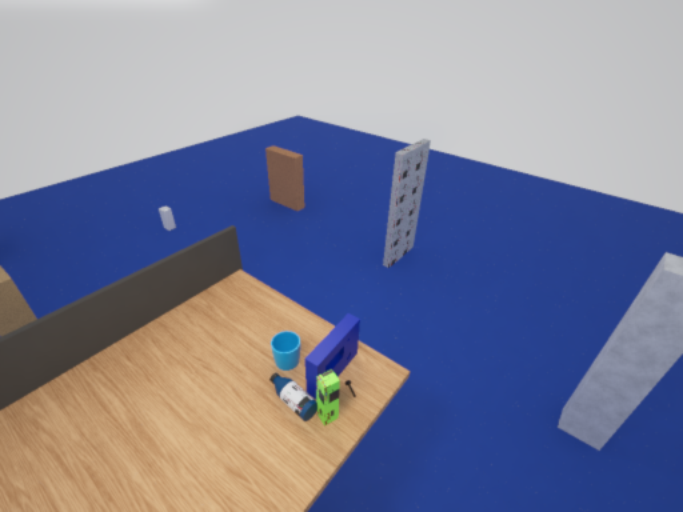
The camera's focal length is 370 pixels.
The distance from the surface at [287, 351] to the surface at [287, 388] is 186 millimetres.
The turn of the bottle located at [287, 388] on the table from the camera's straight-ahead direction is 48 deg.
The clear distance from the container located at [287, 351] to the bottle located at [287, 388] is 33 millimetres.
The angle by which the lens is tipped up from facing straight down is 54 deg.
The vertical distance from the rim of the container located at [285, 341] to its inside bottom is 85 millimetres.
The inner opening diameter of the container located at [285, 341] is 81 millimetres.
